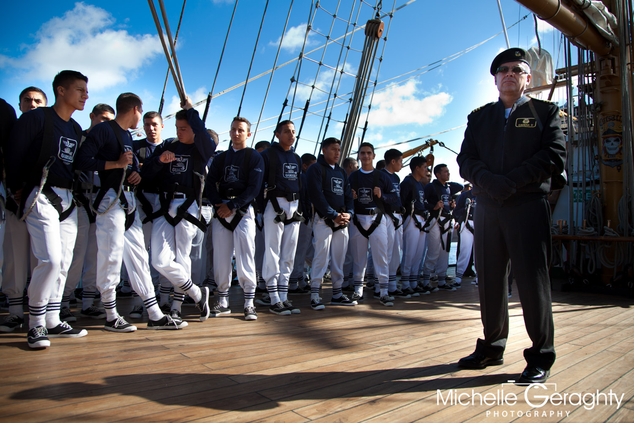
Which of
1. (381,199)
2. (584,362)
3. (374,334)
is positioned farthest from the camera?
(381,199)

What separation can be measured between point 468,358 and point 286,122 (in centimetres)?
276

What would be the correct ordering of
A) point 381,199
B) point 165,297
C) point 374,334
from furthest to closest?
point 381,199, point 165,297, point 374,334

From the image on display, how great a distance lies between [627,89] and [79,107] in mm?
6237

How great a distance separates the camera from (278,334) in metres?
2.88

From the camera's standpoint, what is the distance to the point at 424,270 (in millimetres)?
5766

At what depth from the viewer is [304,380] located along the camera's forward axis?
1972mm

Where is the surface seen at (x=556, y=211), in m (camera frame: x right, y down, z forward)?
(5.07, 0.00, 8.30)

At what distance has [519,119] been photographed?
217 centimetres

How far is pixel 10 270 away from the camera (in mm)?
2725

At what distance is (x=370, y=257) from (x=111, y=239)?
14.0 feet

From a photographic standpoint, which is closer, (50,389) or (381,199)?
(50,389)

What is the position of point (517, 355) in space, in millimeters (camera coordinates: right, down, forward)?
(1249, 895, 2441)

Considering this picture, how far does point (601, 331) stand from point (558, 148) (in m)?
1.97

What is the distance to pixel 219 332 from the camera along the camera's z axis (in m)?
2.90

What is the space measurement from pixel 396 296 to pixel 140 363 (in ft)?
11.6

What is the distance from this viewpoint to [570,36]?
4.97 meters

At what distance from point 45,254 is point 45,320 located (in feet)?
1.42

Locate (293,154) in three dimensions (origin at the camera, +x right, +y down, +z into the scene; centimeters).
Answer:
(-25, -58, 403)

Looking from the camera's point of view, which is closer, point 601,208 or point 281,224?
point 281,224

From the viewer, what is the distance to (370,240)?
4.59 meters

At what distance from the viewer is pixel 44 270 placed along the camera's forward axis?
2.45m

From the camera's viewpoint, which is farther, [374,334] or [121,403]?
[374,334]
